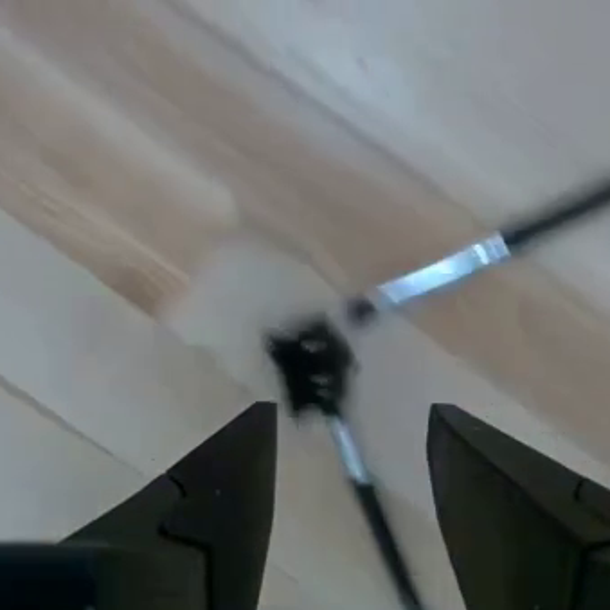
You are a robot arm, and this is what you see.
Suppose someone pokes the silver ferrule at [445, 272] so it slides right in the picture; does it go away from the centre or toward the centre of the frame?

Away from the centre

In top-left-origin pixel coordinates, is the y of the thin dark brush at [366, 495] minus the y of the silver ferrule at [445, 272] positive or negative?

Positive

